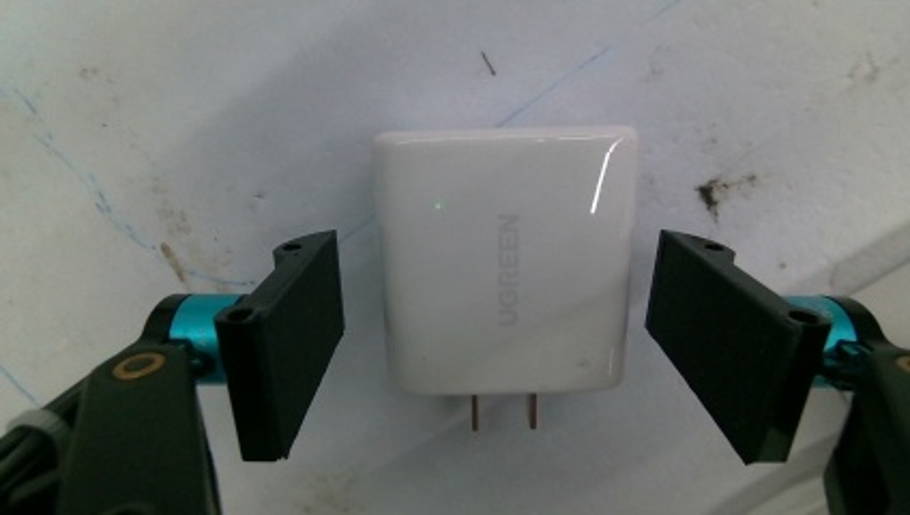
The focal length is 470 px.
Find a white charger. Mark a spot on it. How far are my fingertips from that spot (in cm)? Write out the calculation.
Where the fingertips would meet: at (495, 288), depth ~ 11.4 cm
White charger: at (507, 200), depth ~ 7.7 cm
Ahead = object depth - fingertip depth = 7.7 - 11.4 = -3.7 cm
Right of the fingertips ~ -0.1 cm
Down from the fingertips ~ -1.7 cm
Total distance = sqrt(ahead**2 + right**2 + down**2) = sqrt((-3.7)**2 + (-0.1)**2 + (-1.7)**2) = 4.1 cm
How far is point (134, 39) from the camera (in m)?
0.10
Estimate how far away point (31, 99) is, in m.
0.10
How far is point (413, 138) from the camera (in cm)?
7.6
